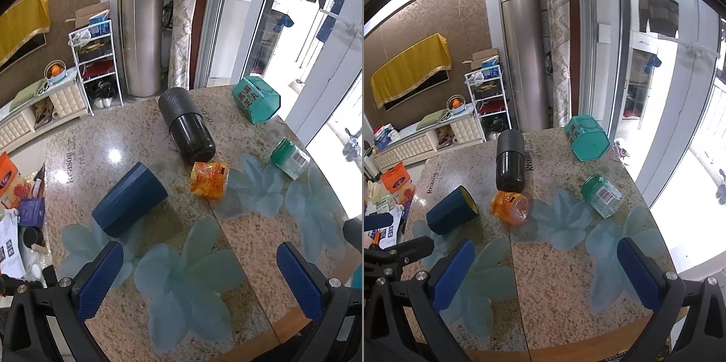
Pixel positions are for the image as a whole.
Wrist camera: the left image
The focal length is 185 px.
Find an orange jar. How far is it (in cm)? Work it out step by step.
Location: (210, 179)
Opposite edges: (190, 176), (226, 182)
Span in pixels = sqrt((226 - 190)**2 + (182 - 176)**2) = 36 px
Physical span ~ 5.8 cm
Depth = focal length * physical span / span in pixels = 185 * 5.8 / 36 = 29.8 cm
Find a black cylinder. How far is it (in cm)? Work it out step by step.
Location: (186, 126)
Opposite edges: (169, 134), (203, 118)
Span in pixels = sqrt((203 - 169)**2 + (134 - 118)**2) = 38 px
Physical span ~ 7.2 cm
Depth = focal length * physical span / span in pixels = 185 * 7.2 / 38 = 35.1 cm
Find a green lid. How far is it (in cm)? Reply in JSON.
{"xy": [290, 158], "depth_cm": 34.7}
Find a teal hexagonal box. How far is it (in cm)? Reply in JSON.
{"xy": [256, 99], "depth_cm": 38.0}
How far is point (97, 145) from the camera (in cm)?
36.2
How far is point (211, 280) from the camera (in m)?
0.275
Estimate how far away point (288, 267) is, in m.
0.091
